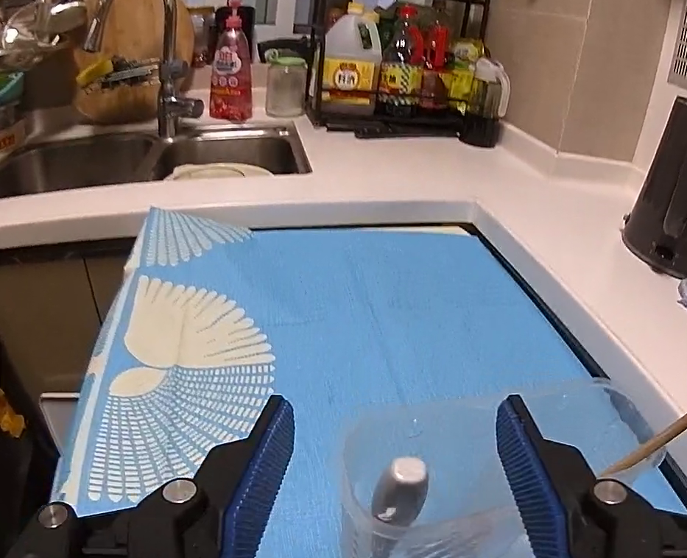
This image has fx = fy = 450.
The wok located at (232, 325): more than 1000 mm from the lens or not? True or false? not in the image
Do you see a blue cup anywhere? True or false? false
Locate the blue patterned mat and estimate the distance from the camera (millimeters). (367, 311), 485 mm
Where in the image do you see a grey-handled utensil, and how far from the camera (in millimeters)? (397, 503), 133 mm
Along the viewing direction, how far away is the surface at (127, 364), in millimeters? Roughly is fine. 371 mm
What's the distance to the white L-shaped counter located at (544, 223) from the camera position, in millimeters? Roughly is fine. 610 mm
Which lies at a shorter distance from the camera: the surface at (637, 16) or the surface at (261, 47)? the surface at (637, 16)
